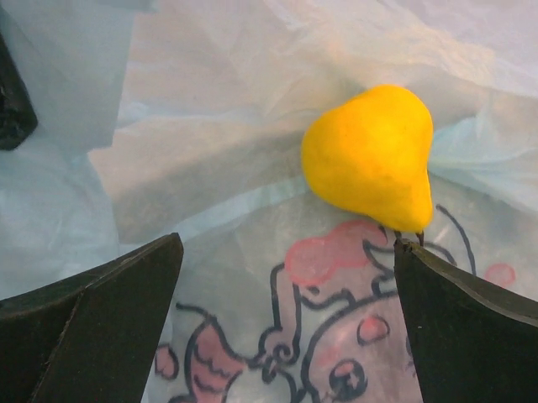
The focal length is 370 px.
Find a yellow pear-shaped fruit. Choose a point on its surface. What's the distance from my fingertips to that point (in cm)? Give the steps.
Where the fingertips would meet: pixel (285, 245), depth: about 14.9 cm
Yellow pear-shaped fruit: pixel (365, 150), depth: about 17.7 cm
Ahead = object depth - fingertip depth = 17.7 - 14.9 = 2.8 cm
Right of the fingertips: about 3.8 cm
Down from the fingertips: about -4.3 cm
Total distance = sqrt(ahead^2 + right^2 + down^2) = sqrt(2.8^2 + 3.8^2 + (-4.3)^2) = 6.4 cm
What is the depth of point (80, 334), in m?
0.08
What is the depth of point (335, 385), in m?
0.21
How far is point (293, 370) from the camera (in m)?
0.21
